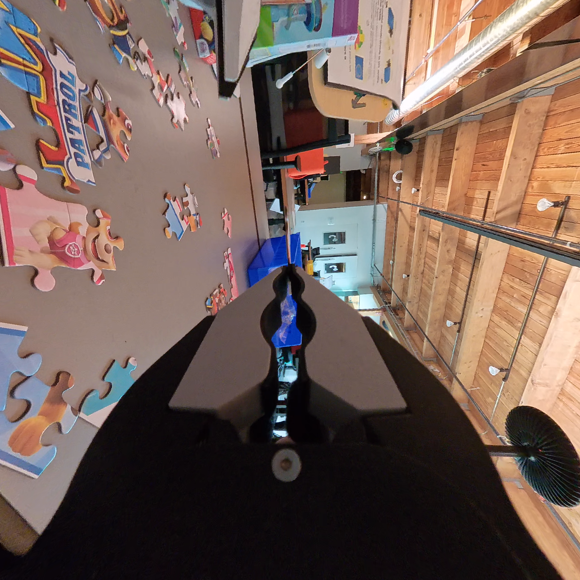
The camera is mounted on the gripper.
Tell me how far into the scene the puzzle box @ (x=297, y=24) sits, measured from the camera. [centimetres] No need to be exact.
32

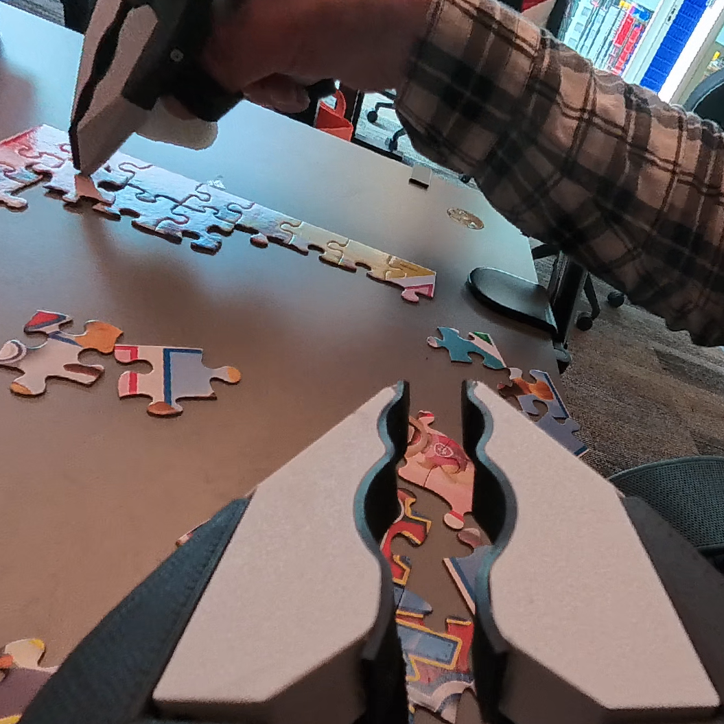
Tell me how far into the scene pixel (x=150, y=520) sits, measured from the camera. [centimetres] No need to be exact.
20

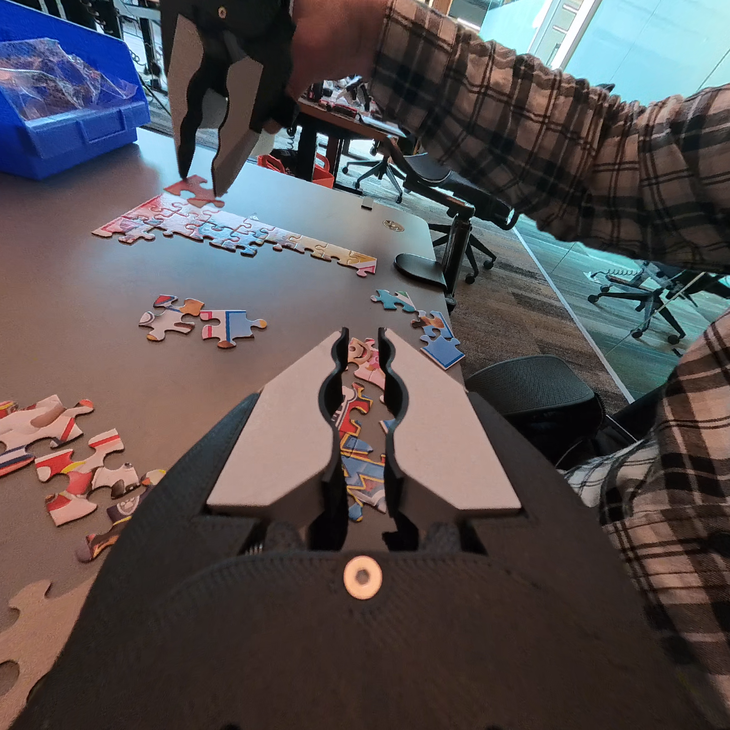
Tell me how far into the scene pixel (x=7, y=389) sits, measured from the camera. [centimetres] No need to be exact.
17

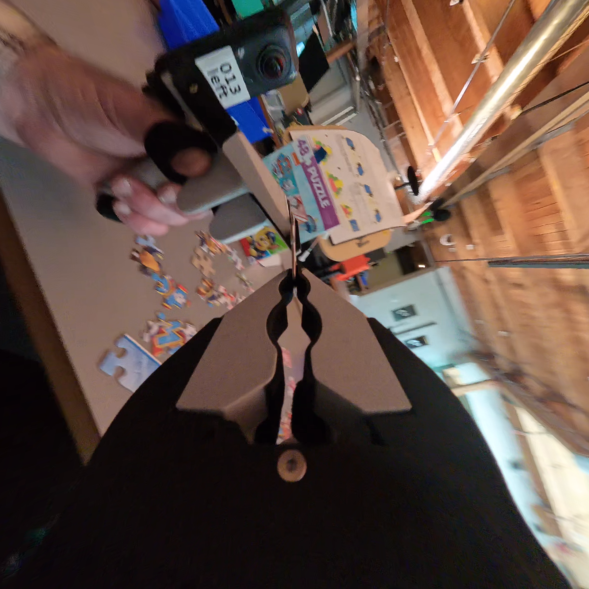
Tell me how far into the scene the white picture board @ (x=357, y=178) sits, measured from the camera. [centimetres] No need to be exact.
64

